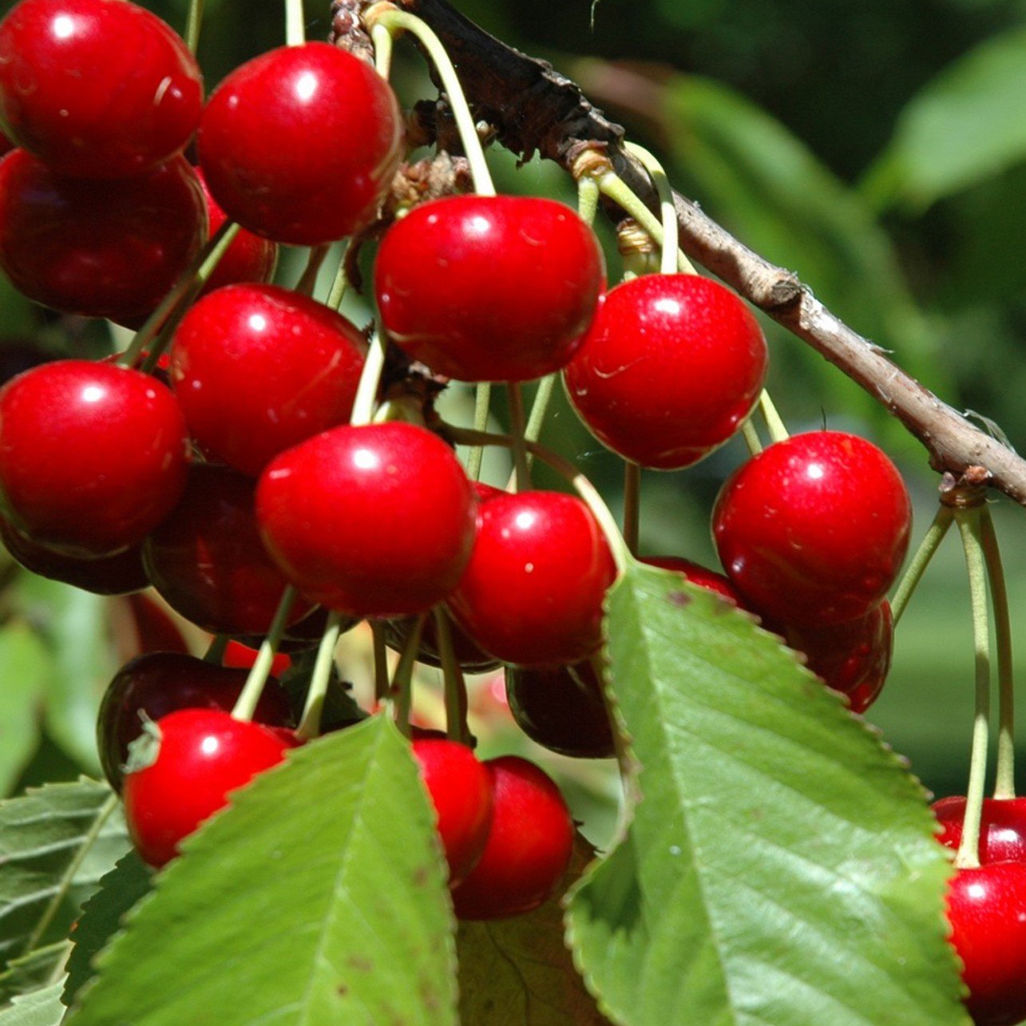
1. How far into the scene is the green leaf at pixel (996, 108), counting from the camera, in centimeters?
47.0 centimeters or so.
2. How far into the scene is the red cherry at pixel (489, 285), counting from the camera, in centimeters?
20.2 centimeters or so.
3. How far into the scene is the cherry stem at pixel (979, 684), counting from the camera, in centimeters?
23.8 centimeters or so.
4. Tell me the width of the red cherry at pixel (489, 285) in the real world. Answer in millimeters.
Approximately 20 millimeters.
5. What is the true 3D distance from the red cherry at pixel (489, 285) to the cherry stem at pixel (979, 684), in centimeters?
Looks like 7.2 centimeters.
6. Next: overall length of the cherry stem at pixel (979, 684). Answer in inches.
Looks like 1.5 inches.
